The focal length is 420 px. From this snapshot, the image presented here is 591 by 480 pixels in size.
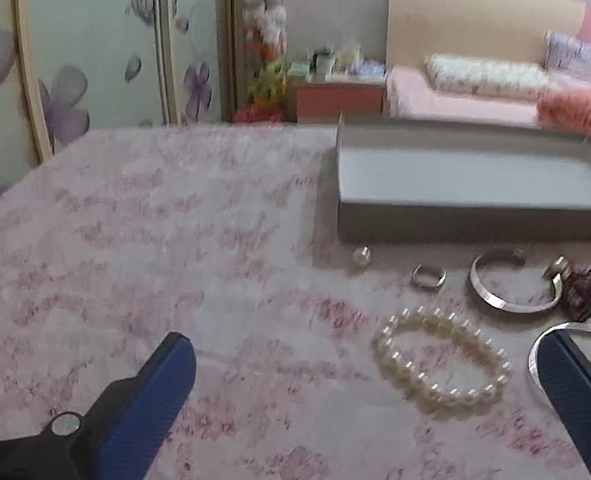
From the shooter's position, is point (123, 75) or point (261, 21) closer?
point (123, 75)

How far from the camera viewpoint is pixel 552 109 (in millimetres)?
1353

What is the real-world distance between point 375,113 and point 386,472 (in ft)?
6.566

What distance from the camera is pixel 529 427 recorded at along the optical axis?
0.164m

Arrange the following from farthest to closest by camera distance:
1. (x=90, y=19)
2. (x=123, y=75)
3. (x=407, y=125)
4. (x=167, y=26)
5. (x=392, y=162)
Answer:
(x=167, y=26) > (x=123, y=75) > (x=90, y=19) > (x=407, y=125) > (x=392, y=162)

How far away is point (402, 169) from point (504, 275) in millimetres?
180

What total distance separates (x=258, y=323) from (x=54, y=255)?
0.195 metres

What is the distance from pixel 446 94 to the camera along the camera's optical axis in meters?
1.721

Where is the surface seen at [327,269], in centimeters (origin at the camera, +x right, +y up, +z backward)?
(2.2, -2.0, -28.1)

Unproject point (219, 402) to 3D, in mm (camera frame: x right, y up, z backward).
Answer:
(-40, -81, -195)

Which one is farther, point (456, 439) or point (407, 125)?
point (407, 125)

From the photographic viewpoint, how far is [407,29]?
6.476 ft

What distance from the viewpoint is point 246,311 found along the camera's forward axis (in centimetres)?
24.9

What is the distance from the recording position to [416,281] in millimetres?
261

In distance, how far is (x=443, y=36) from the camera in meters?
1.958

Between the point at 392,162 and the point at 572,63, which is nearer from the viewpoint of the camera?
the point at 392,162

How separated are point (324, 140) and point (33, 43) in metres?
0.834

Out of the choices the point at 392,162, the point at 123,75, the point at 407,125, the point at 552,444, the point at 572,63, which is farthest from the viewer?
the point at 572,63

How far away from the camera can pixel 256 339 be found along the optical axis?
23.1 cm

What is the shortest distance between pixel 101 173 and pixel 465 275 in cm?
39.3

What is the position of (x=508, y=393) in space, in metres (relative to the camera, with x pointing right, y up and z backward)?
(0.107, -0.081, -0.183)

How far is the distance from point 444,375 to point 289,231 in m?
0.166

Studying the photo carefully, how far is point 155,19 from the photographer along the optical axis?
1.369 metres
